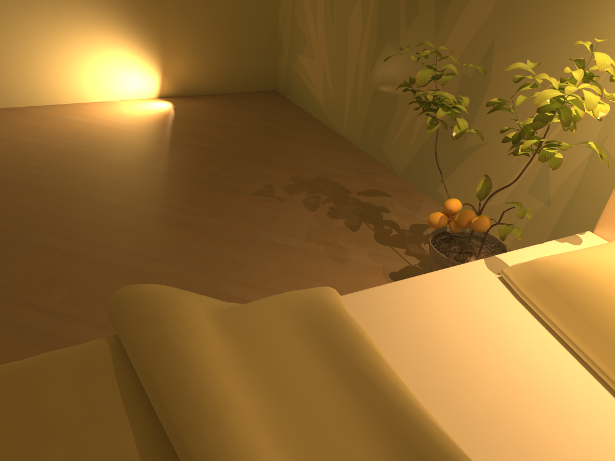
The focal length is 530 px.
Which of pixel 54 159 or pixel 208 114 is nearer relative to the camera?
pixel 54 159

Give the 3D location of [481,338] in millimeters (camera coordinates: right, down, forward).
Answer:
(385, 240, 1178)

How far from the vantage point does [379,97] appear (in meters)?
2.88

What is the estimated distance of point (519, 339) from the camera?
1186 mm

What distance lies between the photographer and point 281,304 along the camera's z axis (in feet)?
3.81

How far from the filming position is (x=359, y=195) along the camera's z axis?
2607 millimetres

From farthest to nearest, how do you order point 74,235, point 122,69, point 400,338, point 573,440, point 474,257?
point 122,69 > point 74,235 > point 474,257 > point 400,338 > point 573,440

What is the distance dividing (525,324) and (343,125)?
7.28 ft

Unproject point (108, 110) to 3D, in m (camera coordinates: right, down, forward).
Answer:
(-1.26, -0.76, 3.37)

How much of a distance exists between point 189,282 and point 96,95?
2132 millimetres

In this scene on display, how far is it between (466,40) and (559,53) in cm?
47

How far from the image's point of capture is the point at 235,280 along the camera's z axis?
6.36 ft

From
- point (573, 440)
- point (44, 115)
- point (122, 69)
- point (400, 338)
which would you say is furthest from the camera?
point (122, 69)

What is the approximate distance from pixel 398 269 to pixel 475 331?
0.89 m

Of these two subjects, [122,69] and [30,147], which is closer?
[30,147]

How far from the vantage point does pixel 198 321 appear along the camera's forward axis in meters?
1.04

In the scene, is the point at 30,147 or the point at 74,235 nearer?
the point at 74,235

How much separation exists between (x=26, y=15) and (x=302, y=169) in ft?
6.15

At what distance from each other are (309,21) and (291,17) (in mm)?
255

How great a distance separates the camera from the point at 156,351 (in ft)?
3.05

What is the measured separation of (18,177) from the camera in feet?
8.18

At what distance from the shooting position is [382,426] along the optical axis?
0.89 meters

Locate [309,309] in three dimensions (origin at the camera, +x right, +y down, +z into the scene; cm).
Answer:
(0, 17, 113)
